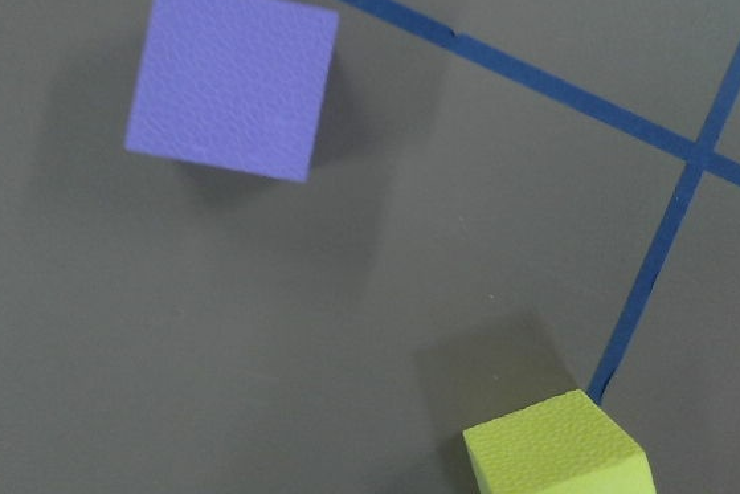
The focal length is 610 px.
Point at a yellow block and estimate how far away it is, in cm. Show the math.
Position in the image: (556, 446)
Endpoints: (465, 441), (636, 441)
Size in the image = 636 - 465 = 171 px
True size ≈ 7.4 cm
Depth = focal length · true size / size in the image = 610 · 7.4 / 171 = 26.4 cm
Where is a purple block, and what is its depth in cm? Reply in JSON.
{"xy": [233, 76], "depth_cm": 20.7}
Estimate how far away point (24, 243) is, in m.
0.261
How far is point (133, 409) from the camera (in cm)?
27.2
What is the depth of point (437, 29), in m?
0.275
